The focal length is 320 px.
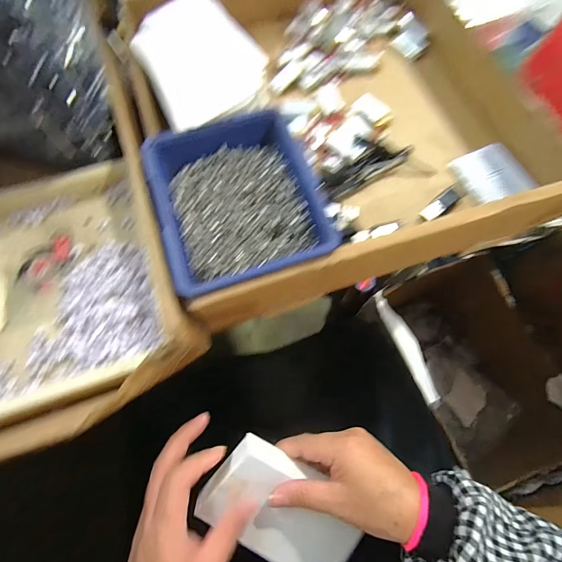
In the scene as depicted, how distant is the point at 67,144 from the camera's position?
281mm

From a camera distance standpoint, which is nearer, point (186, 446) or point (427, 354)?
point (186, 446)

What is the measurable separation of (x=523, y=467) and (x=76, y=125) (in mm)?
949

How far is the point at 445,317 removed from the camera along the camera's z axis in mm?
928

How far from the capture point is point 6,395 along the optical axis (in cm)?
24.0

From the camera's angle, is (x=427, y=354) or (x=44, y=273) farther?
(x=427, y=354)

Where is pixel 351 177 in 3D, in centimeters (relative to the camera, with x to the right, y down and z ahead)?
(6.9, -10.2, 31.2)

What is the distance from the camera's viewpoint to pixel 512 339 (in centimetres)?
69.0

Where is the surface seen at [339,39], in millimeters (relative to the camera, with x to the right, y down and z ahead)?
(68, -277, 363)

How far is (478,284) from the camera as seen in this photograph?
0.760m

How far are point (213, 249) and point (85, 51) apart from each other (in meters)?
0.196

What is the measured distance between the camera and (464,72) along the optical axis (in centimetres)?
35.4

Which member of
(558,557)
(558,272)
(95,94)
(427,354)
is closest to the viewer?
(558,557)

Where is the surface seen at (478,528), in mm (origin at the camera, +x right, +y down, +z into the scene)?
(132, 165, 212)

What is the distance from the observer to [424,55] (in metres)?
0.370

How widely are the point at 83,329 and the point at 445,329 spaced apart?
931 millimetres

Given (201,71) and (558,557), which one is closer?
(558,557)

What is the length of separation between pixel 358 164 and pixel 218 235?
0.159 m

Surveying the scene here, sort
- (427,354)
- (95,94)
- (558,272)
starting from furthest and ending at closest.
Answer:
(427,354)
(558,272)
(95,94)

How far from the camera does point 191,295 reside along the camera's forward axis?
221 mm

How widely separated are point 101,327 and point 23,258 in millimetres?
107

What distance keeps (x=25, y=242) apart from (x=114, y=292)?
106mm

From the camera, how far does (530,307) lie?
673mm
